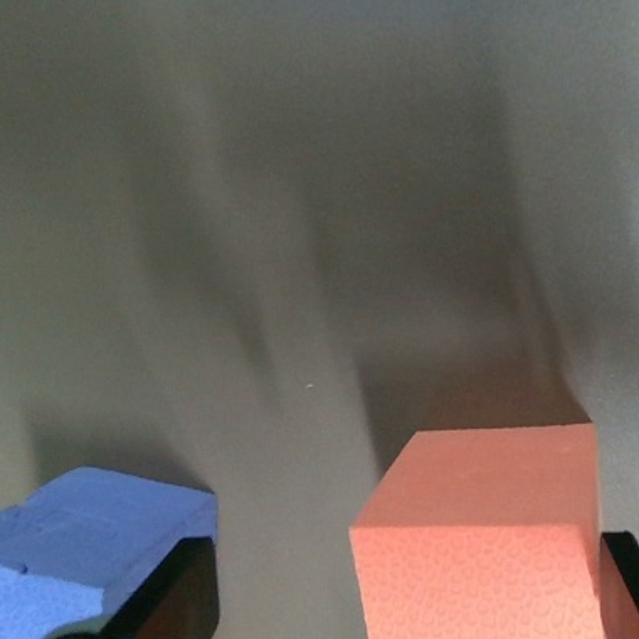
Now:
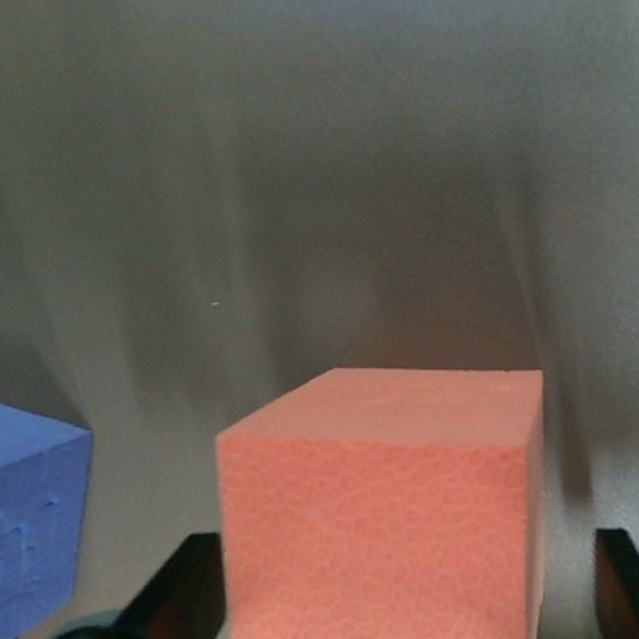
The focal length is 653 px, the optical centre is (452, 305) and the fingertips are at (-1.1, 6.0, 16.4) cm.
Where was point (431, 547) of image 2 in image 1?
[526, 601]
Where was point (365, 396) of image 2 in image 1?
[452, 469]
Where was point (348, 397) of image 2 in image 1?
[439, 471]
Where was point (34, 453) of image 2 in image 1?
[178, 522]
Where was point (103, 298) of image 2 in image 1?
[212, 384]
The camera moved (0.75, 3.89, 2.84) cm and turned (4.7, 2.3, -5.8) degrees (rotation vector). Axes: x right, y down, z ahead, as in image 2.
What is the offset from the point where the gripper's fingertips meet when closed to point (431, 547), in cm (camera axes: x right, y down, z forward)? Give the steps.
Same point in image 1: (526, 601)
Lens distortion: small
With the camera's turn undone = (526, 601) rotated by (-4.7, -2.3, 5.8) degrees = (468, 672)
Shift in y = 672 − 547 = 125 px
Pixels from centre = 672 − 305 = 367 px
Depth = (focal length × move down − pixels from centre × move ahead) / shift = (653 × 3.89 − 367 × 2.84) / 125 = (2540.17 − 1042.28) / 125 = 1497.89 / 125 = 12.0 cm
Right of the camera = (x − centre x) × depth / focal length = (431 − 452) × 12.0 / 653 = -0.4 cm
Down from the camera = (y − centre y) × depth / focal length = (547 − 305) × 12.0 / 653 = 4.4 cm
Offset = (right, down, depth) − fingertips = (-0.4, 4.4, 12.0) − (-1.1, 6.0, 16.4) = (0.7, -1.6, -4.4) cm
Is that point where the fingertips would close? no
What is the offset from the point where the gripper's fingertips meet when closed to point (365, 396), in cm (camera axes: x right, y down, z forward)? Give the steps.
Same point in image 1: (452, 469)
Lens distortion: small
With the camera's turn undone = (452, 469) rotated by (-4.7, -2.3, 5.8) degrees = (406, 525)
Shift in y = 525 − 396 = 129 px
Pixels from centre = 525 − 305 = 220 px
Depth = (focal length × move down − pixels from centre × move ahead) / shift = (653 × 3.89 − 220 × 2.84) / 129 = (2540.17 − 624.8) / 129 = 1915.37 / 129 = 14.8 cm
Right of the camera = (x − centre x) × depth / focal length = (365 − 452) × 14.8 / 653 = -2.0 cm
Down from the camera = (y − centre y) × depth / focal length = (396 − 305) × 14.8 / 653 = 2.1 cm
Offset = (right, down, depth) − fingertips = (-2.0, 2.1, 14.8) − (-1.1, 6.0, 16.4) = (-0.9, -3.9, -1.6) cm
Is that point where the fingertips would close? no
